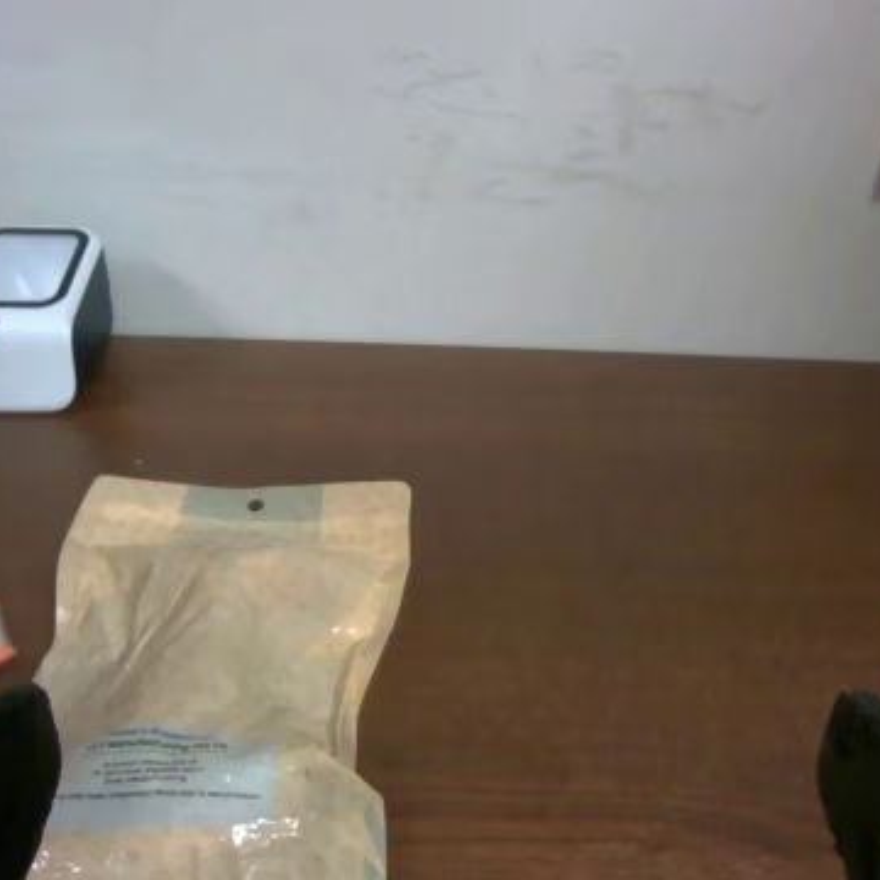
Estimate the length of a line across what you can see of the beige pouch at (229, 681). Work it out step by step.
Actual size ≈ 12.8 cm
Edges: (37, 676), (365, 685)
Apparent size = √((365 − 37)² + (685 − 676)²) = 328 px
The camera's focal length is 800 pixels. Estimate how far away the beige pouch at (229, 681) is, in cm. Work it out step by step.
Depth = focal length × actual size ÷ apparent size = 800 × 12.8 ÷ 328 = 31.2 cm
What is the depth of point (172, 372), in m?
0.570
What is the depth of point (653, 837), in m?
0.266
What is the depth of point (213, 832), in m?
0.244
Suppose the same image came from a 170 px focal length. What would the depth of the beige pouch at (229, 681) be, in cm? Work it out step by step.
Depth = focal length × actual size ÷ apparent size = 170 × 12.8 ÷ 328 = 6.6 cm
